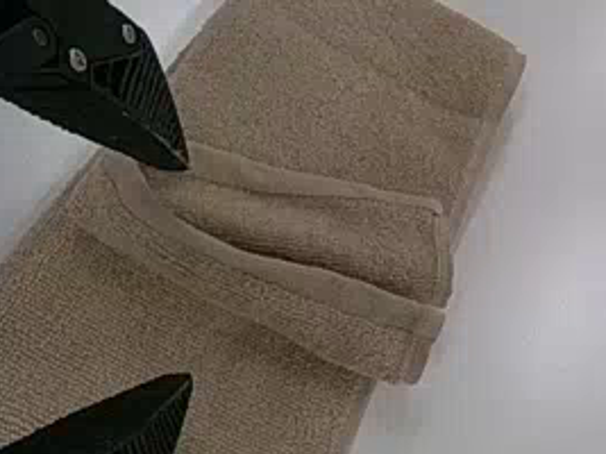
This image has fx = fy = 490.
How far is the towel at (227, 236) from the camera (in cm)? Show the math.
True size ~ 16.6 cm
Edges: (99, 156), (426, 360)
Size in the image = sqrt((426 - 99)**2 + (360 - 156)**2) = 385 px
Depth = focal length * true size / size in the image = 490 * 16.6 / 385 = 21.1 cm
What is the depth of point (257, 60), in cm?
26.1
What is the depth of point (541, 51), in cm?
36.6
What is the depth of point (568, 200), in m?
0.327
